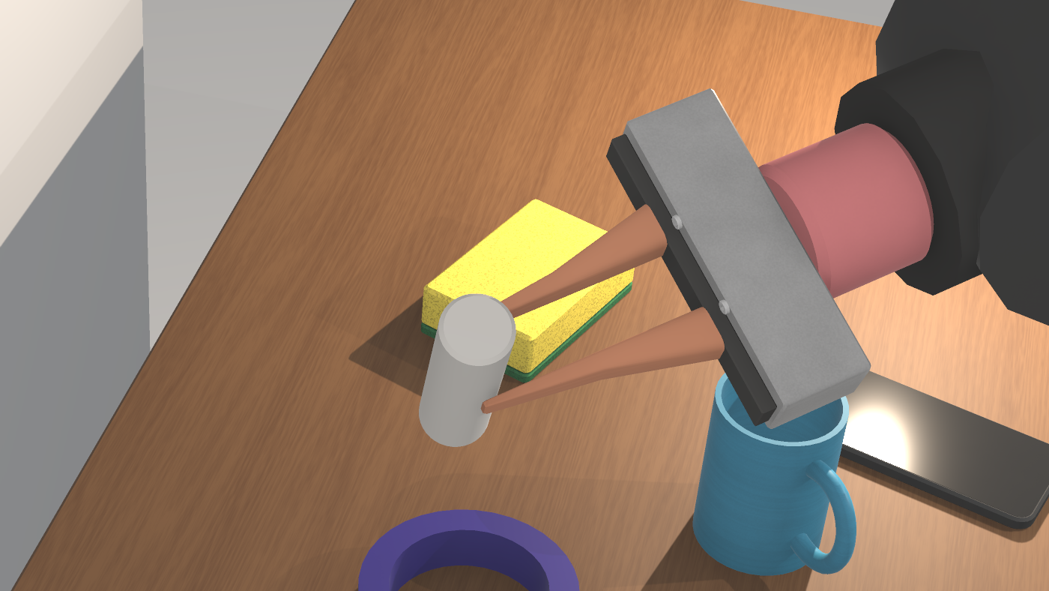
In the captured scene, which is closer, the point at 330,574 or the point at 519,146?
the point at 330,574

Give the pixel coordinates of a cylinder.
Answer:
[465, 368]

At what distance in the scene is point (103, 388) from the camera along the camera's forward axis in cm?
181.1

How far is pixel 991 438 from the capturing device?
48.15 inches

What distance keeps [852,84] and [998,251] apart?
29.19 inches

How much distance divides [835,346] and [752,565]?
15.31 inches

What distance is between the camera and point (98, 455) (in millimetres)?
1167

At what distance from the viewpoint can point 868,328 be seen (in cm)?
130.4

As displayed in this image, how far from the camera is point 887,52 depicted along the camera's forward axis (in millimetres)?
845

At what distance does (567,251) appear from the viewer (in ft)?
4.211

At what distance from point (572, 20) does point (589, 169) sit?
0.573 feet

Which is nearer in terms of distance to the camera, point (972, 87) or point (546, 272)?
point (972, 87)

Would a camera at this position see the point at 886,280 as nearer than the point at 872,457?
No

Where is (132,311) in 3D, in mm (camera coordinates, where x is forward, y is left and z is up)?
(1848, 315, -13)

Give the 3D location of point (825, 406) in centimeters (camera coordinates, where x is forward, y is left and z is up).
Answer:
(113.4, -14.9, -5.5)

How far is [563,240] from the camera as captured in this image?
1291mm

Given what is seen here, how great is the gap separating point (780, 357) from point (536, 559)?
36.5cm

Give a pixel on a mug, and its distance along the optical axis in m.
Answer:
(773, 490), 1.103 m

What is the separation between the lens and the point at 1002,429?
123.0cm
